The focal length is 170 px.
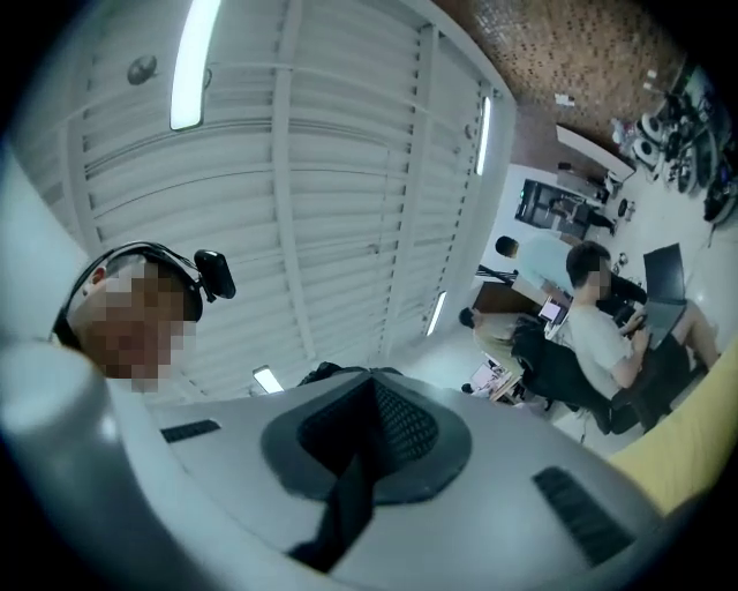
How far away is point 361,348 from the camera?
3.407 metres

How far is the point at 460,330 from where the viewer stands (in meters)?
4.751

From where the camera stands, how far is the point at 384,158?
167.7 centimetres

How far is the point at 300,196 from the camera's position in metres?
1.441

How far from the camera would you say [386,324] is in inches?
133.53

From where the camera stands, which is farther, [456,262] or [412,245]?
[456,262]

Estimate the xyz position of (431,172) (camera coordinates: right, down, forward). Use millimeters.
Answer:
(854, -1653, 2124)

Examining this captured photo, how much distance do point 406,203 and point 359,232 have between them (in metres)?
0.763

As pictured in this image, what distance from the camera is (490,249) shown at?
5867 millimetres

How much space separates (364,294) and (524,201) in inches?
311.46

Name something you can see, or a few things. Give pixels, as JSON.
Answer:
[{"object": "case", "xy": [326, 373]}]

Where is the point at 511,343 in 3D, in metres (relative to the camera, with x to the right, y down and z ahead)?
(1.331, 0.517, 1.354)

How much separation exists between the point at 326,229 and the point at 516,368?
2.427 m

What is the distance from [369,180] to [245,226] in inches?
53.10

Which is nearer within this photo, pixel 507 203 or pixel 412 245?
pixel 412 245

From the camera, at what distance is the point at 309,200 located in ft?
4.942

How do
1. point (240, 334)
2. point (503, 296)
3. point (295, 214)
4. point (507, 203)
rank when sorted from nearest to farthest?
point (295, 214) → point (240, 334) → point (503, 296) → point (507, 203)

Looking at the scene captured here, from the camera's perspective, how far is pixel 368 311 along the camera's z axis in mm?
2900
